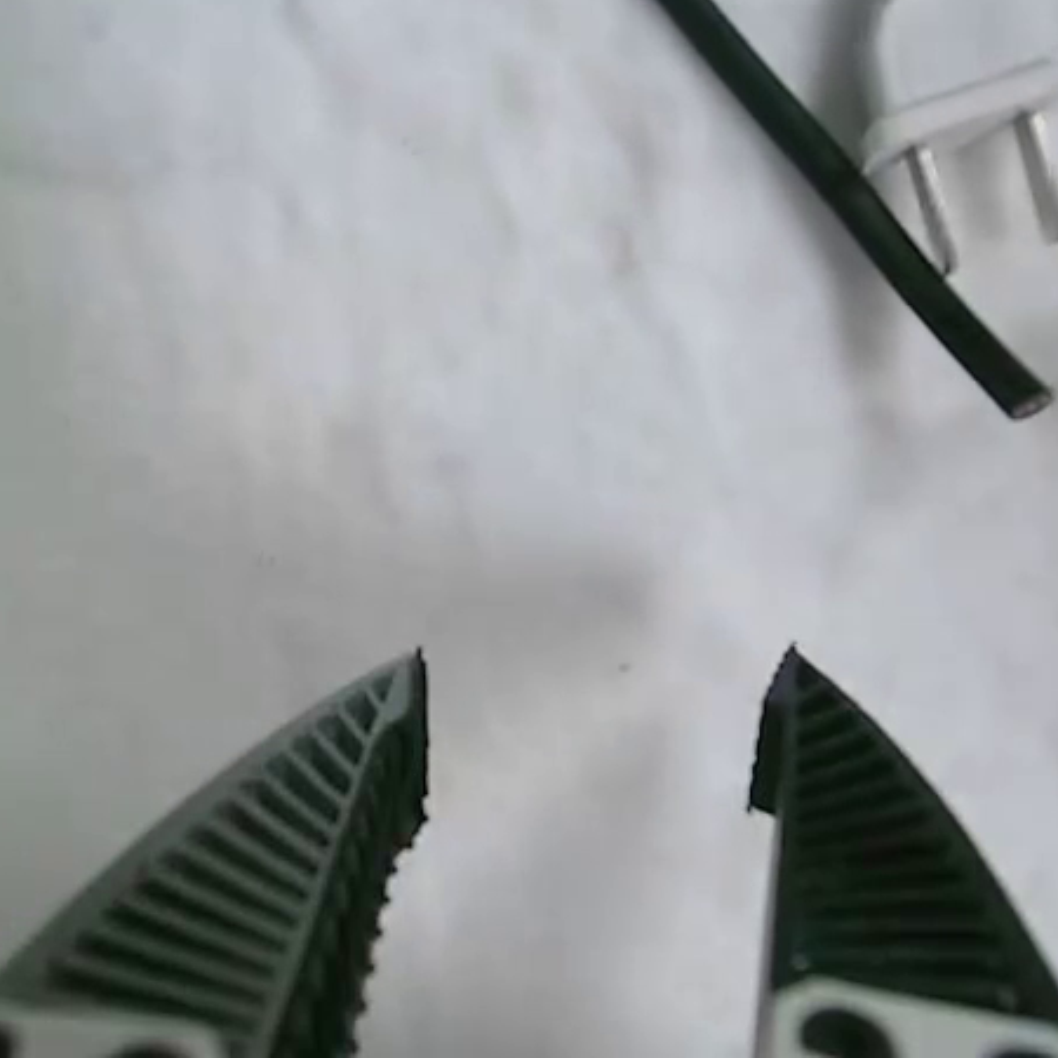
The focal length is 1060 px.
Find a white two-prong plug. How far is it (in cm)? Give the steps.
Pixel: (965, 57)
Endpoints: (869, 97), (1053, 102)
Span in the image = √((1053 - 869)² + (102 - 97)²) = 184 px
Real span ≈ 2.0 cm
Depth = focal length · real span / span in the image = 1060 · 2.0 / 184 = 11.5 cm
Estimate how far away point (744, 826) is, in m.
0.143
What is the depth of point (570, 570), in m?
0.143
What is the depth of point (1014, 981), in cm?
8.0
